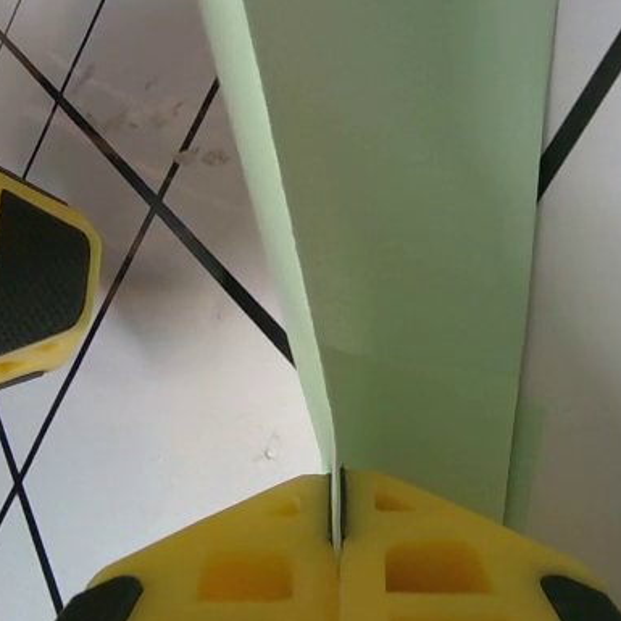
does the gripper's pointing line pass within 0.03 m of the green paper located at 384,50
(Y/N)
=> N
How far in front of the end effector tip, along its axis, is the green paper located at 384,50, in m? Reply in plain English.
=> 0.06 m along the approach axis.
